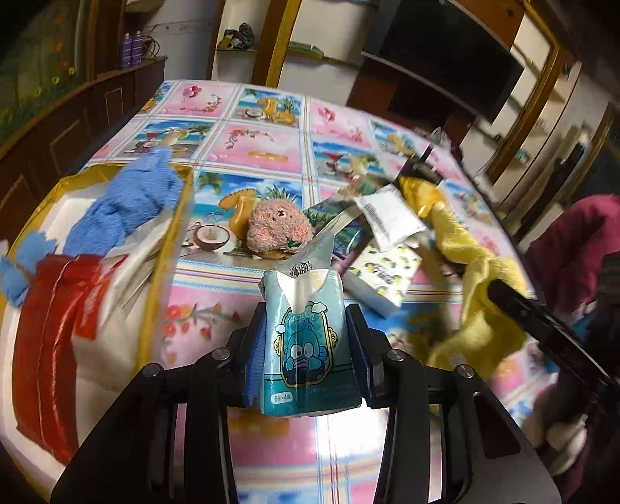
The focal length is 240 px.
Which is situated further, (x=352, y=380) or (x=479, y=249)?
(x=479, y=249)

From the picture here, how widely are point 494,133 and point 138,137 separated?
2463 millimetres

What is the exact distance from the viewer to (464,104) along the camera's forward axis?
1187 millimetres

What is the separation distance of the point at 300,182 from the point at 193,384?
0.254 meters

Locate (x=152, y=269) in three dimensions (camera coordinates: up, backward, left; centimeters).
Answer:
(-1.1, -14.5, 11.1)

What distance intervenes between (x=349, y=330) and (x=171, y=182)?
175mm

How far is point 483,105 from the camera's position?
1158 mm

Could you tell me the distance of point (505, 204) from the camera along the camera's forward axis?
192.4cm

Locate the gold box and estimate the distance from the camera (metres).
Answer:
(171, 248), 0.140 metres

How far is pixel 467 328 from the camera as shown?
0.487 ft

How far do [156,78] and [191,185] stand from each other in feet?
5.003

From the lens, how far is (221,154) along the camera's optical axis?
277mm

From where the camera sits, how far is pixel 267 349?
95mm

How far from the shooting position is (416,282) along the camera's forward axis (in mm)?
231

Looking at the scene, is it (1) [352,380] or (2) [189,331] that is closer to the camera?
(1) [352,380]

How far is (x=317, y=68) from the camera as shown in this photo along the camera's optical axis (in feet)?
3.776

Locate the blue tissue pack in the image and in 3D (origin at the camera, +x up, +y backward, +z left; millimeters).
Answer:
[306, 333], at (-35, -100, 0)

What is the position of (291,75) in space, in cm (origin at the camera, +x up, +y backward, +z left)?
(110.1, -117.2, 9.4)

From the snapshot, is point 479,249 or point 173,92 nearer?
point 479,249
